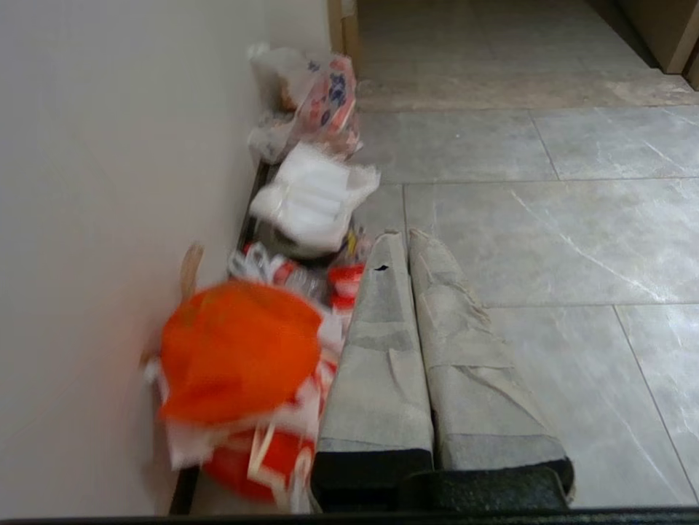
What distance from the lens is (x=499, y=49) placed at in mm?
1770

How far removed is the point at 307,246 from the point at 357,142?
48.2 cm

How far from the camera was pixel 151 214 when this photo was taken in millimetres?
651

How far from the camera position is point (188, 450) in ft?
1.88

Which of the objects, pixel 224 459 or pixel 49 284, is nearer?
pixel 49 284

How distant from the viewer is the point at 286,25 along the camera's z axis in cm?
132.0

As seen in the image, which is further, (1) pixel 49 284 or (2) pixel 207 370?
(2) pixel 207 370

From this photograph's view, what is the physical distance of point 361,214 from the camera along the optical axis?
45.86 inches

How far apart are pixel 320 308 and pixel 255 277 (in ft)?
0.53

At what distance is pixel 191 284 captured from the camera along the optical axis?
0.70 meters

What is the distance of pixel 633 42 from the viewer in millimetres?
1762

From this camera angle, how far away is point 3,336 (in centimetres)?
39.4

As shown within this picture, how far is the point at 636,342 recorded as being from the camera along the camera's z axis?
2.857ft

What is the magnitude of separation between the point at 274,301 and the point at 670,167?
3.788 feet

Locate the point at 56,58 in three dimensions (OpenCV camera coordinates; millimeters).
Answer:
(-284, -197, 468)

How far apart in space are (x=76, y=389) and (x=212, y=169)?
515 millimetres

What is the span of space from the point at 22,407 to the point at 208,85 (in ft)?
2.13

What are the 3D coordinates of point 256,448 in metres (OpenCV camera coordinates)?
(-0.112, 0.225, 0.572)

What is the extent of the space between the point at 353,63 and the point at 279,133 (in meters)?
0.59

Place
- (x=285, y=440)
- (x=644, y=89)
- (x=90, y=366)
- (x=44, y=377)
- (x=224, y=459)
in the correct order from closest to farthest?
(x=44, y=377) → (x=90, y=366) → (x=285, y=440) → (x=224, y=459) → (x=644, y=89)

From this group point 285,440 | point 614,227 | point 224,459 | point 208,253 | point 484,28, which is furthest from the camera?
point 484,28

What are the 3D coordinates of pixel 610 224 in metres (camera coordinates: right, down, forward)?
(0.611, -0.089, 1.091)

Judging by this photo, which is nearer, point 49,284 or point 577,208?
point 49,284
